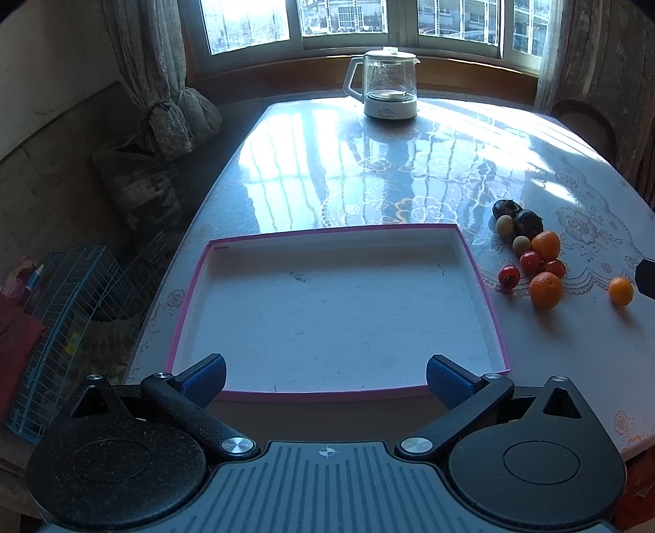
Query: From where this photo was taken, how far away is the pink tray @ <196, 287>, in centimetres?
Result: Maybe 31.5 cm.
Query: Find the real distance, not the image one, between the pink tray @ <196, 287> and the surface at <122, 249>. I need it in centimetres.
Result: My estimate is 156.0 cm.
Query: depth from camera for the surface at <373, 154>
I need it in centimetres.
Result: 51.9 cm from the camera.
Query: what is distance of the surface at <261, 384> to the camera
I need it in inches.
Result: That's 10.1 in.
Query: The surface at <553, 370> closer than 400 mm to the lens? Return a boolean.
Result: true
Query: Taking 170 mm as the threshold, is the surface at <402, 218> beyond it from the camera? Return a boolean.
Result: true
